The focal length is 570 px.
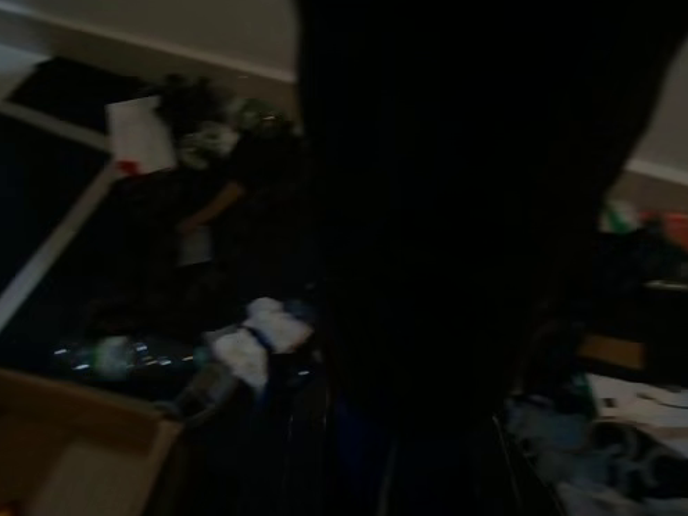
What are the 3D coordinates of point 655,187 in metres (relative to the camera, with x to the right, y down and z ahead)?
(0.464, -0.104, 0.851)

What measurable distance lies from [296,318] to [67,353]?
308 mm

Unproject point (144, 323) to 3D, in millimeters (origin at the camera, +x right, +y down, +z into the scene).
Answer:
(-277, 92, 775)

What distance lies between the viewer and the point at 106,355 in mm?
721

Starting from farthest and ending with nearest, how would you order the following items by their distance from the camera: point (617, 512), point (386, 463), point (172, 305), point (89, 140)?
point (89, 140) > point (172, 305) > point (617, 512) > point (386, 463)

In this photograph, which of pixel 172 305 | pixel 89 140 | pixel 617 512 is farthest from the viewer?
pixel 89 140

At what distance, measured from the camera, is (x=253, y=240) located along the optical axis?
33.93 inches

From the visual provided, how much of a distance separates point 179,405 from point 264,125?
1.626 ft

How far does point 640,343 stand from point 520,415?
211 millimetres

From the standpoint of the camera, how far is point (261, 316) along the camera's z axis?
0.78m

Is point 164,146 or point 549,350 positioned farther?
point 164,146

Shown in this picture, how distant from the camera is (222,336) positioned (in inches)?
30.14

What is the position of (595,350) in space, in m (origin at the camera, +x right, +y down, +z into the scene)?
(0.347, 0.128, 0.779)

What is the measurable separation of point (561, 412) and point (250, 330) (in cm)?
42.3

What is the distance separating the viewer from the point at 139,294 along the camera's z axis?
0.79m

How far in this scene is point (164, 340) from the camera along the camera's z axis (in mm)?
752

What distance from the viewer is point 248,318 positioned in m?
0.79

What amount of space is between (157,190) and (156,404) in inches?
13.54

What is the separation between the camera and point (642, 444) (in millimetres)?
711

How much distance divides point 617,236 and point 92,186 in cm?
80.9

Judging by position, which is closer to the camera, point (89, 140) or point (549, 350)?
point (549, 350)

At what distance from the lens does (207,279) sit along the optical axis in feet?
2.69

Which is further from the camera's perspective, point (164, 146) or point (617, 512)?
point (164, 146)
